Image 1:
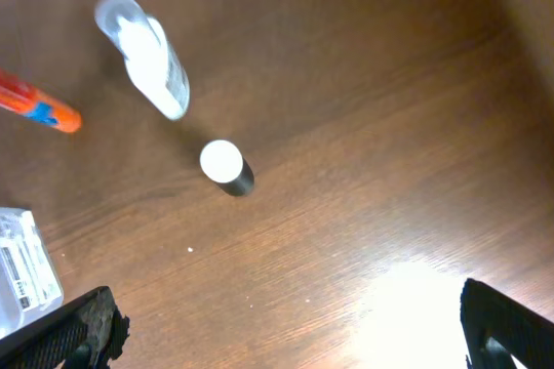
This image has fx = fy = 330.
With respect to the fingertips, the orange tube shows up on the left side of the frame.
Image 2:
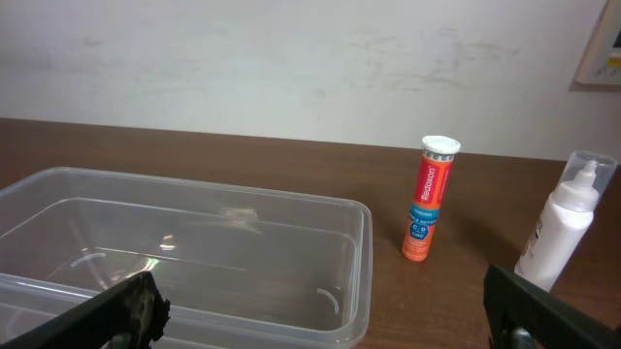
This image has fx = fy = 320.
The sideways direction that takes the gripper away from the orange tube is left.
